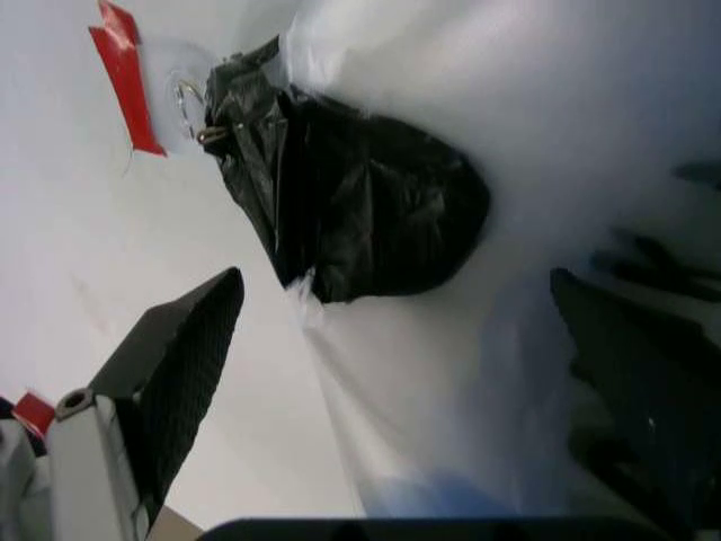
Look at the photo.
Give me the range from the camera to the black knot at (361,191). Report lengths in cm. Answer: about 12.2 centimeters
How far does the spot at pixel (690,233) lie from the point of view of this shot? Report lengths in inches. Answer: about 4.3 inches
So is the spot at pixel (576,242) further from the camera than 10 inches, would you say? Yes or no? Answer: no
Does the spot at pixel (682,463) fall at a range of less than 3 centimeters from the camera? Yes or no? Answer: no
